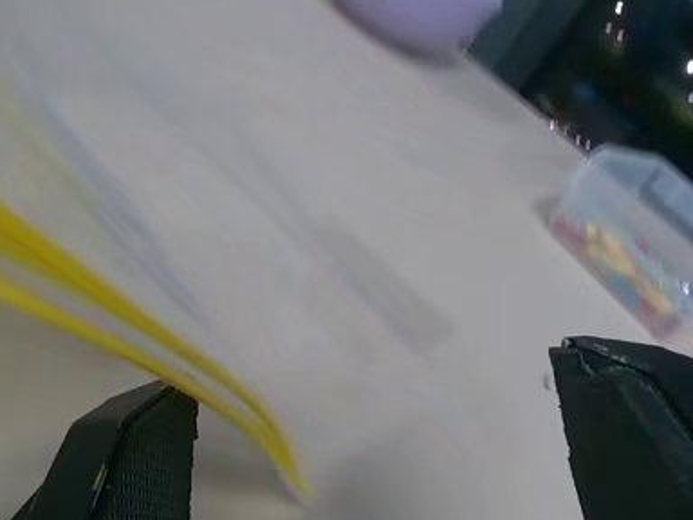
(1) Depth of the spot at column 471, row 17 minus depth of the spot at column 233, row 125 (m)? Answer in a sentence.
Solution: The spot at column 471, row 17 sits deeper in the scene than the spot at column 233, row 125, by 0.199 m.
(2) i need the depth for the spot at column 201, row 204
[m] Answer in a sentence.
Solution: The depth of the spot at column 201, row 204 is 0.196 m.
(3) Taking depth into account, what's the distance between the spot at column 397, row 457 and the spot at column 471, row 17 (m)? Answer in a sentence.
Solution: Measured in 3D, the distance from the spot at column 397, row 457 to the spot at column 471, row 17 is 0.341 m.
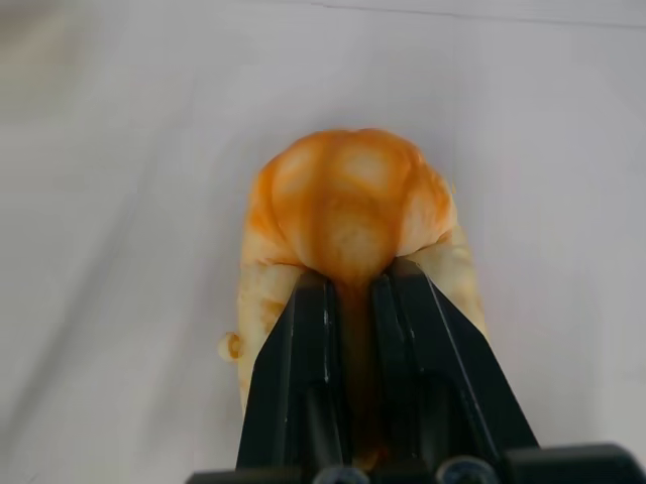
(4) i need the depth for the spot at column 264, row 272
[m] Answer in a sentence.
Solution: The depth of the spot at column 264, row 272 is 0.092 m.
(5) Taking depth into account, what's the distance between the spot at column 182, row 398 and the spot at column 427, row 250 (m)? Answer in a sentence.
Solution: Measured in 3D, the distance from the spot at column 182, row 398 to the spot at column 427, row 250 is 0.078 m.
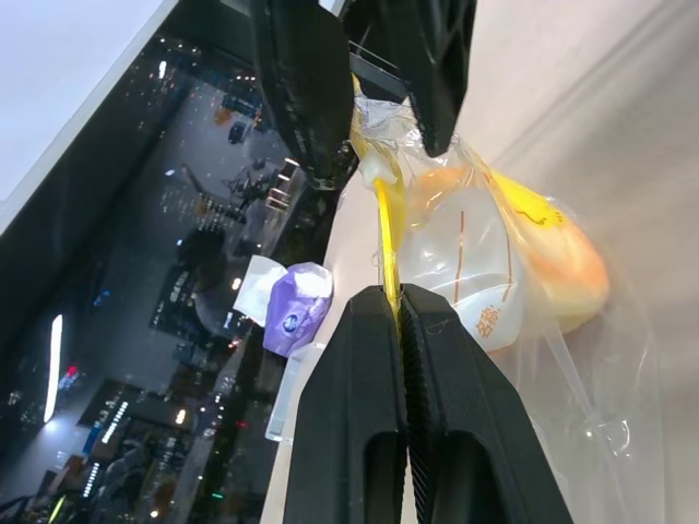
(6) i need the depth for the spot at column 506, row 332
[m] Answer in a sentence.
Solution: The depth of the spot at column 506, row 332 is 0.139 m.
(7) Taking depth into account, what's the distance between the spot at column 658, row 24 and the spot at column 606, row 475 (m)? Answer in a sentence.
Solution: Measured in 3D, the distance from the spot at column 658, row 24 to the spot at column 606, row 475 is 0.217 m.
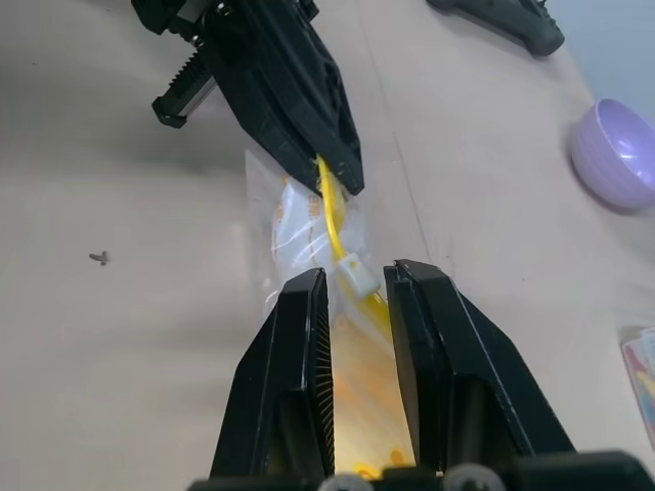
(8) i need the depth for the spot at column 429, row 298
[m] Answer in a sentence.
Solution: The depth of the spot at column 429, row 298 is 0.073 m.
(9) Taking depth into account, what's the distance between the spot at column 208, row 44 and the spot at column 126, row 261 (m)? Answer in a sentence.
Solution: Measured in 3D, the distance from the spot at column 208, row 44 to the spot at column 126, row 261 is 0.113 m.
